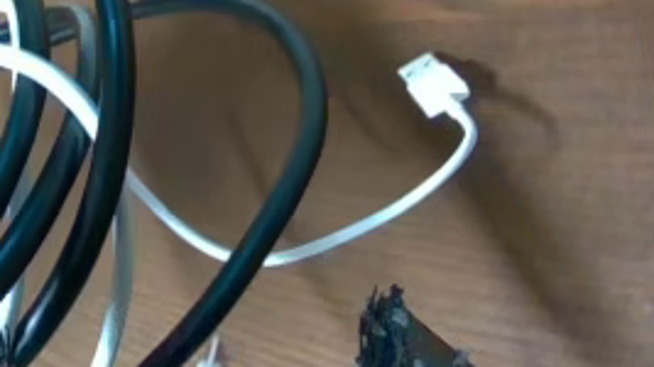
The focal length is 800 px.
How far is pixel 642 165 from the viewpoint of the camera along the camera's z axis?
0.218 metres

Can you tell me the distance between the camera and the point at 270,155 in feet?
0.941

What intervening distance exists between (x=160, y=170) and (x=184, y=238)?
3.4 centimetres

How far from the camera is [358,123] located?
26.9 centimetres

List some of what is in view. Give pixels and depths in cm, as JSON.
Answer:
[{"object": "small white plug", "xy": [432, 86], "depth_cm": 25.2}]

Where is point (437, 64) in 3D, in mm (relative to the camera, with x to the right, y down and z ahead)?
(33, -37, 254)

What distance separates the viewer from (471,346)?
230mm

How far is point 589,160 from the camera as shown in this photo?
0.741ft

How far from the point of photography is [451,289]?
23.7 centimetres

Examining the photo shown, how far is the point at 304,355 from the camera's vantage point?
25.9 cm

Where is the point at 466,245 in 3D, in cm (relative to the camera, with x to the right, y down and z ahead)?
(3.7, 1.7, 23.8)

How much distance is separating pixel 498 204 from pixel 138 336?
145mm

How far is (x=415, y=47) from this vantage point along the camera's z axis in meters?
0.264

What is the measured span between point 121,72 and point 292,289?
0.158m

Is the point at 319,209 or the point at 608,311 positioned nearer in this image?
the point at 608,311

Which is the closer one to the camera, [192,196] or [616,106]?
[616,106]

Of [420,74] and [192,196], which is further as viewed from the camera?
[192,196]

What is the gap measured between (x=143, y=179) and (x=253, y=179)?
5.9cm
